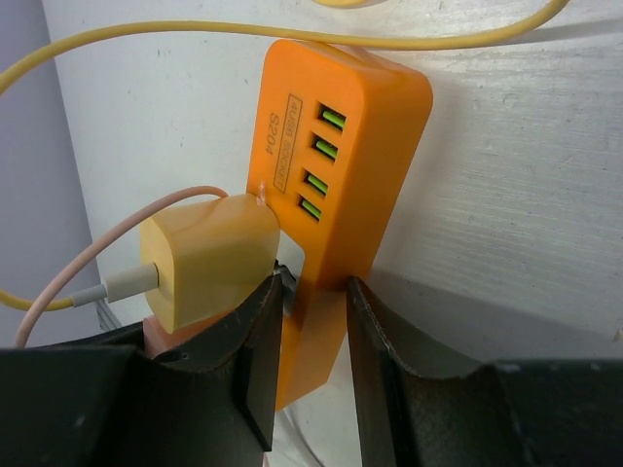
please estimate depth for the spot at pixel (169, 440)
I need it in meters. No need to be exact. 0.05 meters
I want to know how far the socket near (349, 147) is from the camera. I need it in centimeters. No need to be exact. 11 centimeters
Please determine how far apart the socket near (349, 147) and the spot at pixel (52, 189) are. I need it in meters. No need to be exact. 0.62 meters
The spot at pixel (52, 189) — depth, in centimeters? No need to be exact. 57 centimeters
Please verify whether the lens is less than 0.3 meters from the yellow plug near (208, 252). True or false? true
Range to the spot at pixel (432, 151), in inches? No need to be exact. 5 inches
